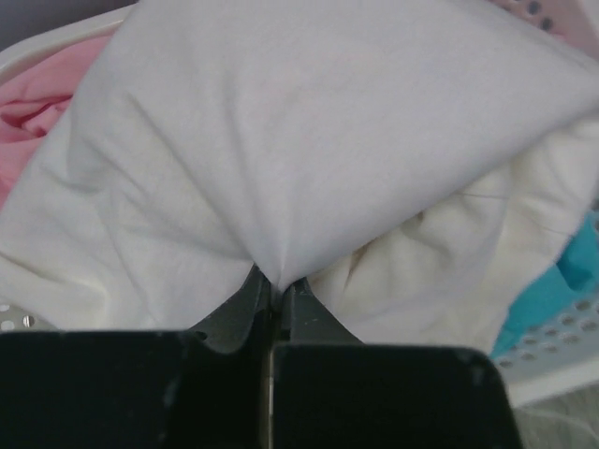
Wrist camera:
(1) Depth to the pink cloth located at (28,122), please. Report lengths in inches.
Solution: The pink cloth located at (28,122) sits about 7.9 in away.
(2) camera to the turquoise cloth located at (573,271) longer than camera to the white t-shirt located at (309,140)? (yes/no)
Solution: Yes.
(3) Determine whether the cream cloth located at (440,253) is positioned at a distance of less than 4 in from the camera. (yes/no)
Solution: No.
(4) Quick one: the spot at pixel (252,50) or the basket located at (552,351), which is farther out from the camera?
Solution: The basket located at (552,351), by depth.
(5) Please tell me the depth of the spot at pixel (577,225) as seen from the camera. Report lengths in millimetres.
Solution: The camera is 145 mm from the spot at pixel (577,225).
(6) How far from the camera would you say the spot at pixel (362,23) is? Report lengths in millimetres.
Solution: Maybe 126 mm.
